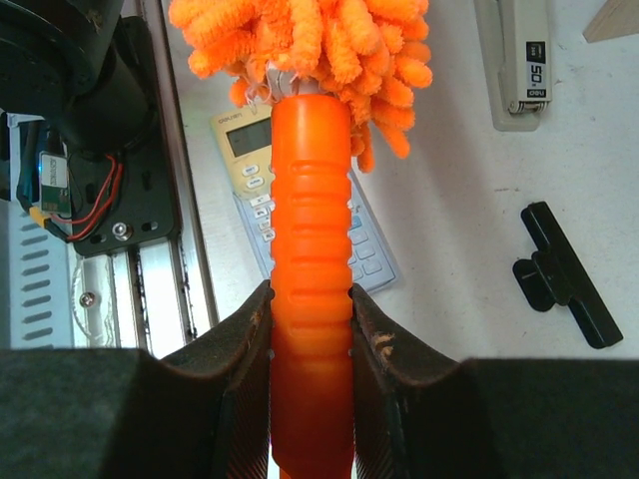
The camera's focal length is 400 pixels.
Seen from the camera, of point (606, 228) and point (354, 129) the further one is point (606, 228).
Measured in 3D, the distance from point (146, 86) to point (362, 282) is 0.219 meters.
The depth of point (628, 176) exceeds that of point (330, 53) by 0.181 meters.
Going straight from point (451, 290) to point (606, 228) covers 0.120 meters.
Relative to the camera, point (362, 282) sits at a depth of 0.247 meters.
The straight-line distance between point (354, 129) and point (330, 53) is 0.029 meters.
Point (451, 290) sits 0.260 meters from the camera.
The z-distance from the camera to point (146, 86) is 0.297 meters.
